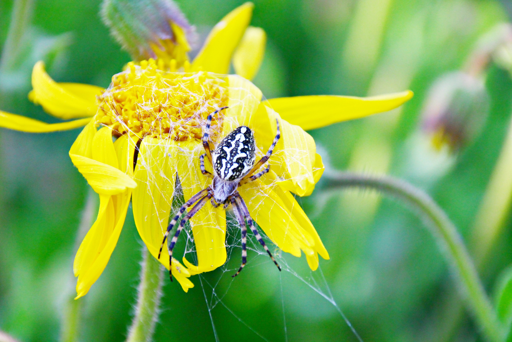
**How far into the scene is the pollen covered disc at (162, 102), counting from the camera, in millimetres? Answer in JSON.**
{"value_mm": 97}

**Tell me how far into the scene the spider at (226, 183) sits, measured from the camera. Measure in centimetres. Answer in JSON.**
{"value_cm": 10.3}

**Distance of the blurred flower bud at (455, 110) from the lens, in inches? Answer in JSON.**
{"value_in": 5.0}

